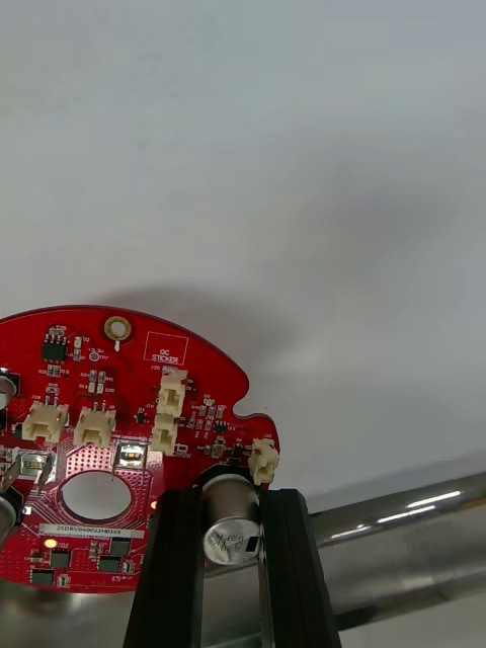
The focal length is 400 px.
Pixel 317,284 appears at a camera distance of 131 mm.
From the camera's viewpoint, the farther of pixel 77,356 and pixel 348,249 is pixel 348,249.
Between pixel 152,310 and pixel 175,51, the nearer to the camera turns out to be pixel 175,51.
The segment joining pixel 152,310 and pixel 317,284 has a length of 54 mm.
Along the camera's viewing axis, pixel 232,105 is 111 mm out.
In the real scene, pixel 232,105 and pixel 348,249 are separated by 56 mm, point to point.
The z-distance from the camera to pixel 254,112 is 112 mm.
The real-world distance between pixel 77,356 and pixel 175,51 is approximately 84 mm.
